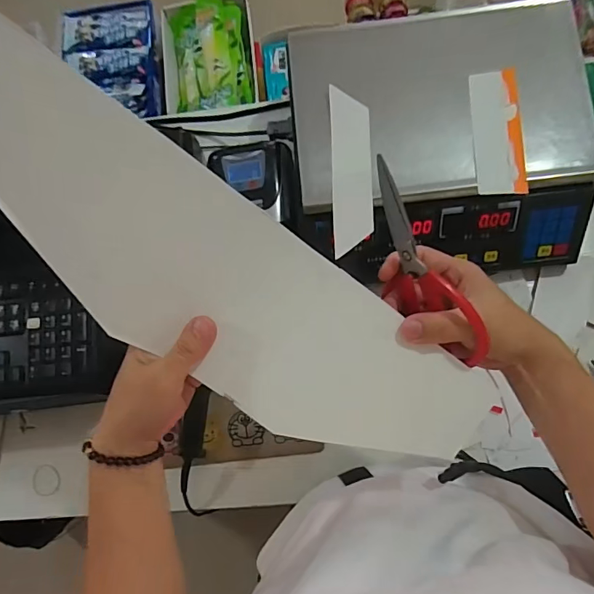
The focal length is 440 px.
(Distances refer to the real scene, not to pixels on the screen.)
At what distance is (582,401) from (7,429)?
71.4cm

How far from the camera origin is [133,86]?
2.625ft

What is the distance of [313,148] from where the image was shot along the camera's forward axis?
0.550 meters

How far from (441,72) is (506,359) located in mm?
380

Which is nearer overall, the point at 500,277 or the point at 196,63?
the point at 500,277

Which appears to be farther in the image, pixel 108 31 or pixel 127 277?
pixel 108 31

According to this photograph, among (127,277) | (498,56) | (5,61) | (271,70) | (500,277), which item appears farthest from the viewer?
(271,70)

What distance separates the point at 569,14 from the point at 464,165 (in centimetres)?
20.3

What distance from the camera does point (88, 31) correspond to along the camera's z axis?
0.847 m

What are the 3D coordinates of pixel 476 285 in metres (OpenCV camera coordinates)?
(0.132, -0.006, 0.323)

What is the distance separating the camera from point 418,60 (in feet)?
1.812

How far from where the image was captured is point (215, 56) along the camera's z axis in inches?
32.05

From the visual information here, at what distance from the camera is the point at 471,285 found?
1.059 ft

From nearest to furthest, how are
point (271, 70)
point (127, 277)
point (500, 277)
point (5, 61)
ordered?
point (5, 61) → point (127, 277) → point (500, 277) → point (271, 70)

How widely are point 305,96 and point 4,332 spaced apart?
45.5cm

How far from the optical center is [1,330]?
0.525 m

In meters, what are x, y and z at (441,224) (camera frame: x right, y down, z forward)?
(0.176, -0.084, 0.547)

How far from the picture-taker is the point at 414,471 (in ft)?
1.350

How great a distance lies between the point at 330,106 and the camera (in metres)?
0.557

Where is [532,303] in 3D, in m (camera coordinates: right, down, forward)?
(0.314, 0.013, 0.579)

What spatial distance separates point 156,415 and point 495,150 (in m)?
0.464

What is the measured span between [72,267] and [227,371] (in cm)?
12.0

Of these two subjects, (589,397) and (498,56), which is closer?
(589,397)
